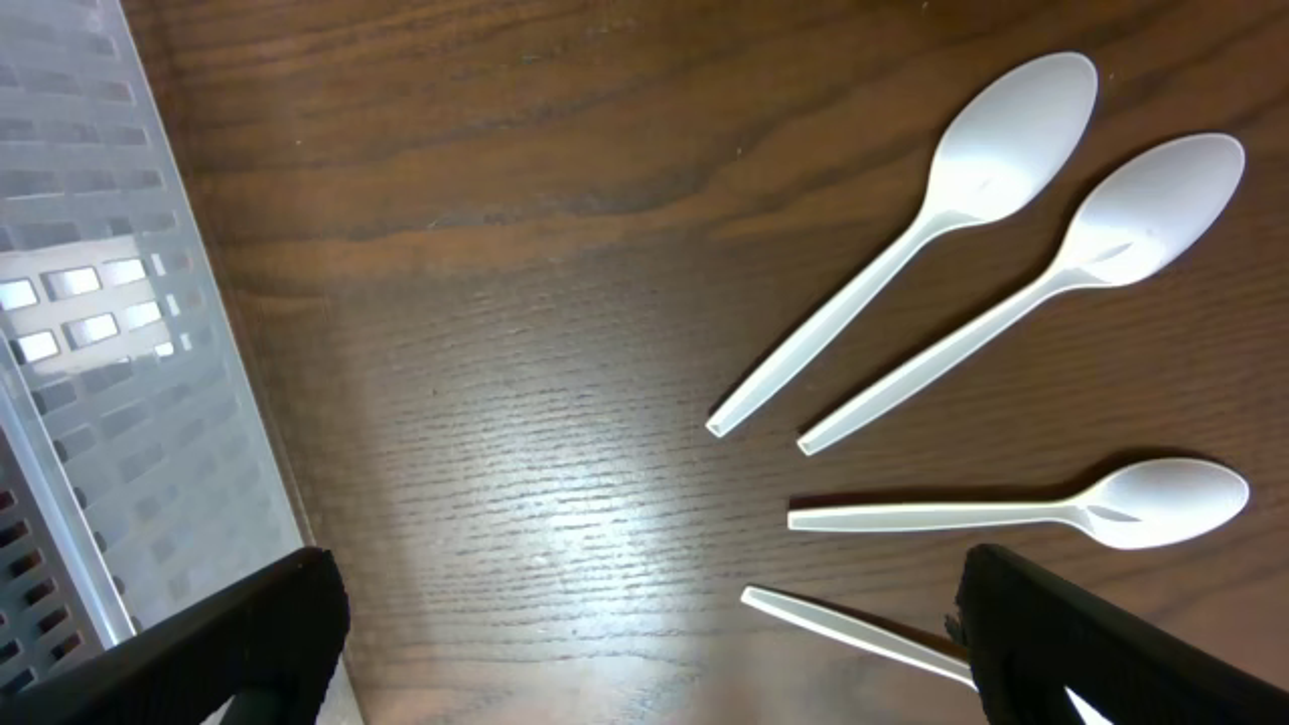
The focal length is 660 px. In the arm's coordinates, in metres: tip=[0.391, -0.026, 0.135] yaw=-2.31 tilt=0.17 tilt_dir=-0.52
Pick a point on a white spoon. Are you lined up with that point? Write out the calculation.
White spoon: pixel (1014, 133)
Spot straight below the gripper: (655, 352)
Error right in the image ≈ 0.112 m
Error up in the image ≈ 0.075 m
Image right, in the arm's axes = (cos(yaw), sin(yaw)) = (cos(-2.31), sin(-2.31)) = (-0.674, -0.739)
Image up, in the arm's axes = (-sin(yaw), cos(yaw)) = (0.739, -0.674)
Move = error right × image right + error up × image up = 0.112 × (-0.674, -0.739) + 0.075 × (0.739, -0.674) = (-0.020, -0.133) m
Target = tip + move = (0.391, -0.026) + (-0.020, -0.133) = (0.371, -0.159) m
Length of the move = √((-0.020)² + (-0.133)²) = 0.134 m
Lined up (within 0.02 m)? 0.134 ≥ 0.02, so no
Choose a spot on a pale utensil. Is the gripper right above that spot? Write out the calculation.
Pale utensil: pixel (1165, 500)
Spot straight below the gripper: (655, 352)
Error right in the image ≈ 0.187 m
Error up in the image ≈ -0.051 m
Image right, in the arm's axes = (cos(yaw), sin(yaw)) = (cos(-2.31), sin(-2.31)) = (-0.674, -0.739)
Image up, in the arm's axes = (-sin(yaw), cos(yaw)) = (0.739, -0.674)
Move = error right × image right + error up × image up = 0.187 × (-0.674, -0.739) + (-0.051) × (0.739, -0.674) = (-0.164, -0.104) m
Target = tip + move = (0.391, -0.026) + (-0.164, -0.104) = (0.227, -0.130) m
Length of the move = √((-0.164)² + (-0.104)²) = 0.194 m
Lined up (within 0.02 m)? 0.194 ≥ 0.02, so no
